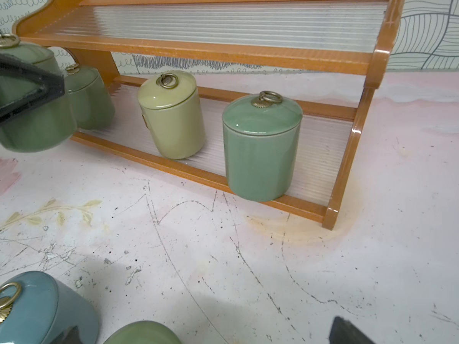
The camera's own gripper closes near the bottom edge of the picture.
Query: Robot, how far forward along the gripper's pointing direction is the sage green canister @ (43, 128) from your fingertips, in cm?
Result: 17.8 cm.
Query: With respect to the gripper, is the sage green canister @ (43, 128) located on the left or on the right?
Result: Left.
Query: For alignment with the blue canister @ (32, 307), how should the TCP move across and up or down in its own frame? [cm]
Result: Left: 13.7 cm, down: 7.9 cm.
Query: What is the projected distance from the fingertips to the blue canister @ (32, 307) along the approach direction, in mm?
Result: 80 mm.
